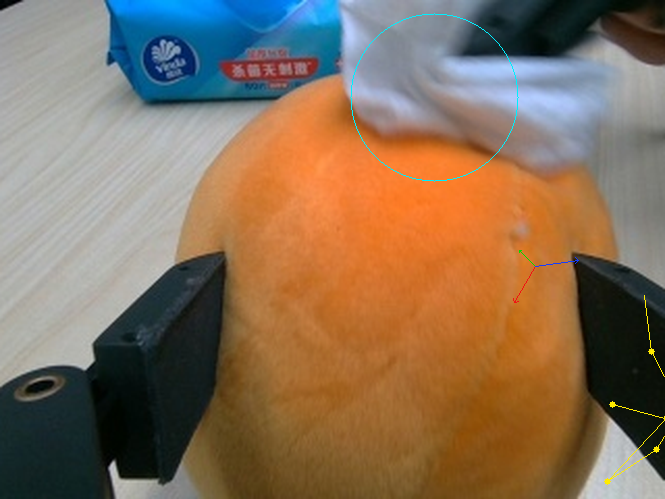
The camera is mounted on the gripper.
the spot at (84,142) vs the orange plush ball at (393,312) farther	The spot at (84,142).
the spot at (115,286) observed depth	20.5 cm.
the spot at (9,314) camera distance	19.8 cm.
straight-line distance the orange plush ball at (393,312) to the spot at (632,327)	3.9 cm.
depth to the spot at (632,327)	7.0 cm.
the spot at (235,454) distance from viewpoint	8.0 cm.
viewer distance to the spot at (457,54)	8.4 cm.
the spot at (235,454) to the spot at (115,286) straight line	14.9 cm.
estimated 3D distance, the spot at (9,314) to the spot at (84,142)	13.0 cm.
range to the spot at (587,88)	9.0 cm.
